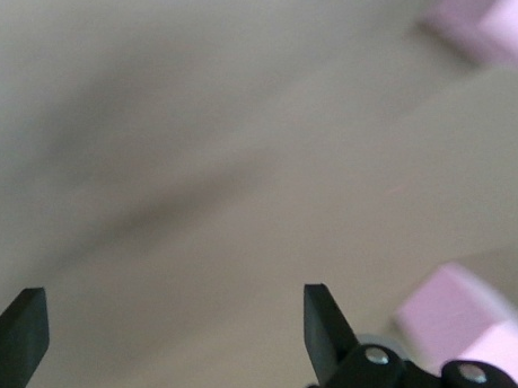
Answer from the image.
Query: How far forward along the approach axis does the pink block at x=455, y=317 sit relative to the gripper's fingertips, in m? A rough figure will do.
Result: About 0.14 m.
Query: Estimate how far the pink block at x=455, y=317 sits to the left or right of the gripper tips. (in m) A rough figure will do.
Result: Right 0.19 m.
